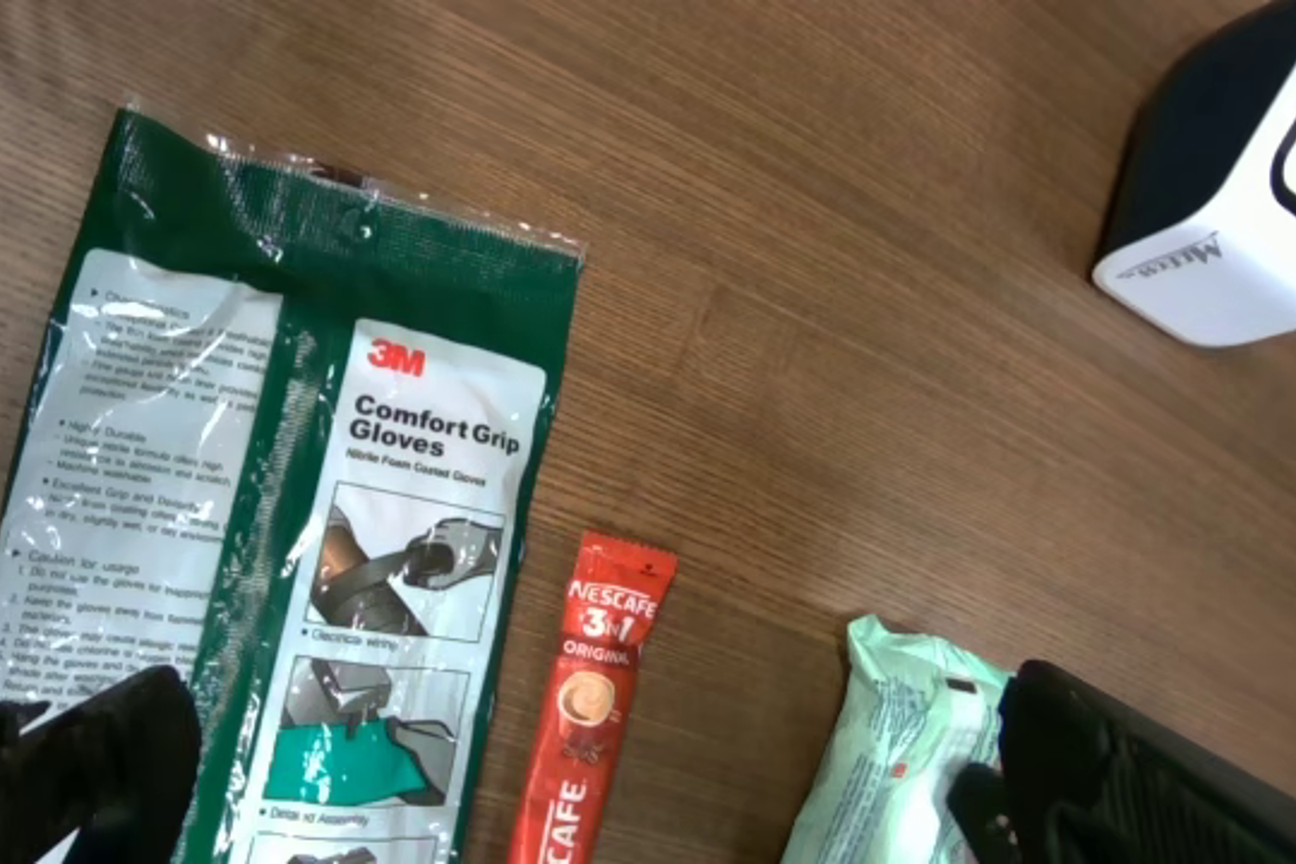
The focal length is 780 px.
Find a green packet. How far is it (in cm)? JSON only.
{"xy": [296, 387], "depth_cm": 21.2}
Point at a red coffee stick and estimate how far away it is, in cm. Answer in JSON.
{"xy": [620, 577], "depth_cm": 24.7}
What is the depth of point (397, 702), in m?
0.217
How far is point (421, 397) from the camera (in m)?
0.224
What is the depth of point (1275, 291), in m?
0.303
